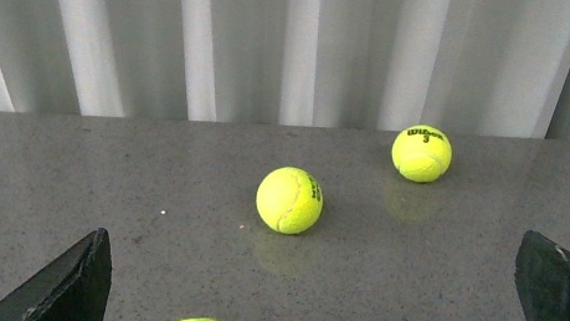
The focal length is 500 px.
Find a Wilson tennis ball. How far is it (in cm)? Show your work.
Position in the image: (422, 148)
Opposite edges: (395, 140), (447, 166)
Size in the image = sqrt((447 - 395)**2 + (166 - 140)**2) = 58 px
True size ~ 6.7 cm
Distance = focal length * true size / size in the image = 500 * 6.7 / 58 = 57.8 cm
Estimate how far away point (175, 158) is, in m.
0.624
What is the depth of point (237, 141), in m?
0.670
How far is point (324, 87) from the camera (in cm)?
68.4
